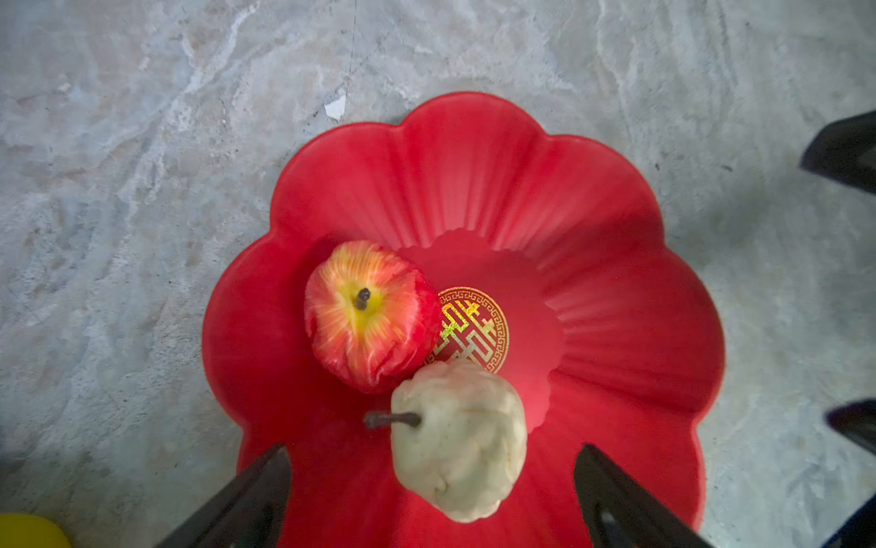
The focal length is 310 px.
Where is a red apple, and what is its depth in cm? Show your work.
Pixel: (372, 305)
Edges: (313, 273), (425, 358)
Span in the image = √((425 − 313)² + (358 − 273)²) = 141 px
Real span ≈ 6.1 cm
Depth = focal length × real span / span in the image = 310 × 6.1 / 141 = 13.4 cm
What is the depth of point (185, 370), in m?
0.184
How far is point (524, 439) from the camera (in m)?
0.133
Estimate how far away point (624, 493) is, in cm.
7.2
